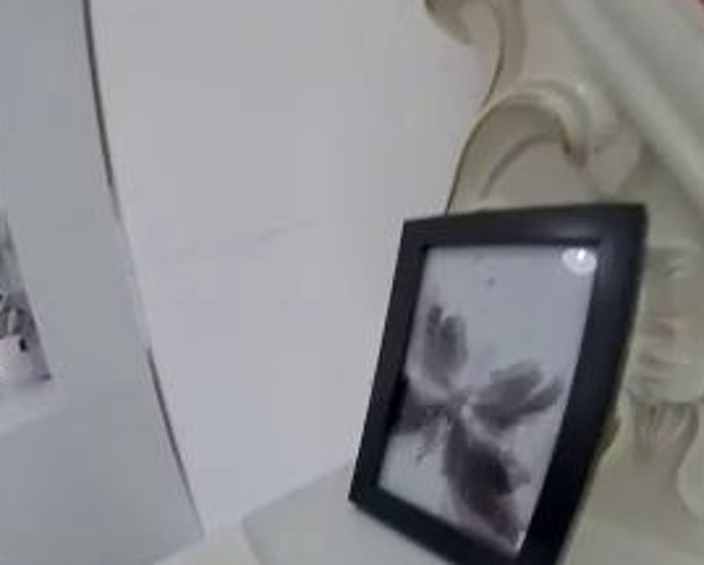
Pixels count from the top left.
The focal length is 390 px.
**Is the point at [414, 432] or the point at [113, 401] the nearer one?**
The point at [414, 432]

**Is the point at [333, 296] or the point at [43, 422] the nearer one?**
The point at [333, 296]

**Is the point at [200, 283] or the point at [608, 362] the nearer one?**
The point at [608, 362]

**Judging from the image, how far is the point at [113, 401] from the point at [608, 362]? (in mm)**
About 1030 millimetres

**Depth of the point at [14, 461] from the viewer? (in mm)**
About 670 millimetres

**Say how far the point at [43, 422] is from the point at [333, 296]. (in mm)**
About 846 millimetres

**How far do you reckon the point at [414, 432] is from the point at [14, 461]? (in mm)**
About 1014 millimetres

